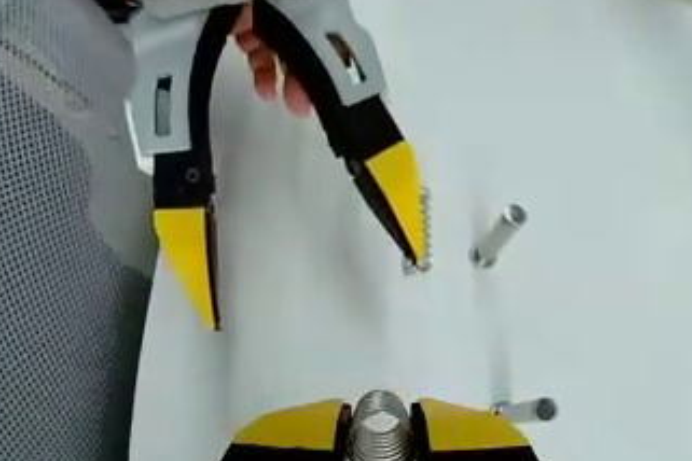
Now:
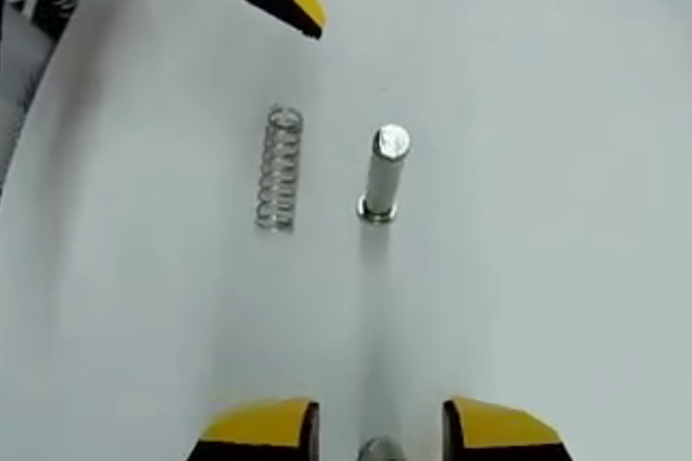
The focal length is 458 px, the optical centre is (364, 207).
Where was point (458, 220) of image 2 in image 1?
[533, 266]
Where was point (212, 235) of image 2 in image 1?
[365, 277]
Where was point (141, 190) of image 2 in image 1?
[302, 242]
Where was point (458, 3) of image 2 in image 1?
[520, 102]
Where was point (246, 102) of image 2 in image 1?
hidden
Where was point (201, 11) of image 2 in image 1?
hidden
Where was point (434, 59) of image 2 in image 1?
[508, 148]
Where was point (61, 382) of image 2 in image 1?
[238, 391]
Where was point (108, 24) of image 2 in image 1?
[244, 100]
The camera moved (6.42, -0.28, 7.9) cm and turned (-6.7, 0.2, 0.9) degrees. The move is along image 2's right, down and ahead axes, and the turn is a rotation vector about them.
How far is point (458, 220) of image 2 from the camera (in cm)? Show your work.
Match in image 1: (533, 266)
Lens distortion: too large to triangulate
Depth: about 19.3 cm
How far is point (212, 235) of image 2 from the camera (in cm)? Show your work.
Match in image 1: (365, 277)
Lens distortion: small
Corrected for the turn = (365, 277) rotated by (6.7, -0.2, -0.9) degrees = (364, 223)
Shift in x = 364 - 212 = 152 px
Pixels from centre = 364 - 364 = 0 px
Depth = (focal length * move right - pixels from centre * move ahead) / shift = (458 * 6.42 - 0 * 7.9) / 152 = (2940.36 - 0) / 152 = 2940.36 / 152 = 19.3 cm
